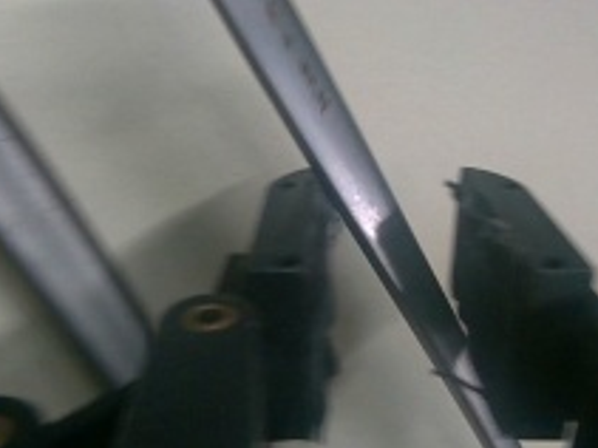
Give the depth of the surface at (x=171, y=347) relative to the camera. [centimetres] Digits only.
6.6

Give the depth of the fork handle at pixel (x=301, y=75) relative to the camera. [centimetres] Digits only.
7.7

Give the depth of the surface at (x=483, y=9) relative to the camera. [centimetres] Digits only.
17.9

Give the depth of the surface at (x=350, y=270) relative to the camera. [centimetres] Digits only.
11.3

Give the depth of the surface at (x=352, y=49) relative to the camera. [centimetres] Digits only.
14.6

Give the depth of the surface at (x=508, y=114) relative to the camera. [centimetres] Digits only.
16.4

